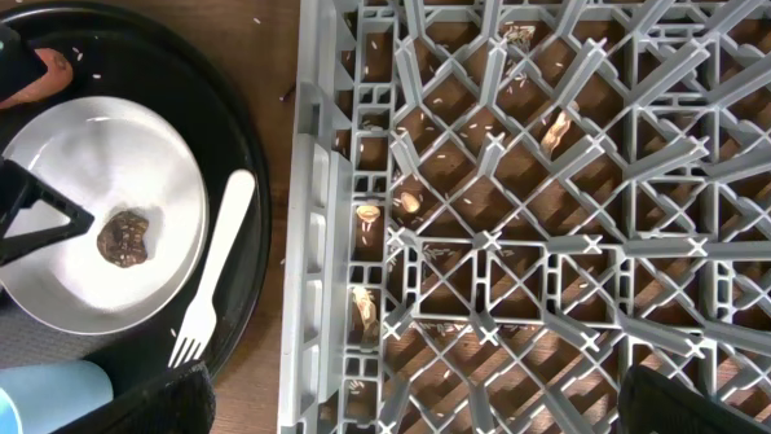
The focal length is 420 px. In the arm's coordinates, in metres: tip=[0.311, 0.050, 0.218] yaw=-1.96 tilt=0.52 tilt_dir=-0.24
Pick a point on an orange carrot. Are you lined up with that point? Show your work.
Orange carrot: at (57, 75)
Where the gripper would land: (436, 303)
Gap right in the picture ≈ -0.302 m
Gap up in the picture ≈ 0.178 m
Picture right, in the arm's axes = (cos(yaw), sin(yaw)) = (cos(-1.96), sin(-1.96)) = (-0.379, -0.925)
Picture up, in the arm's axes = (-sin(yaw), cos(yaw)) = (0.925, -0.379)
Move = gap right × picture right + gap up × picture up = -0.302 × (-0.379, -0.925) + 0.178 × (0.925, -0.379) = (0.279, 0.212) m
New position = tip + move = (0.311, 0.050) + (0.279, 0.212) = (0.590, 0.262) m
Distance to move = √(0.279² + 0.212²) = 0.350 m
Lined up (within 0.02 m)? 0.350 ≥ 0.02, so no
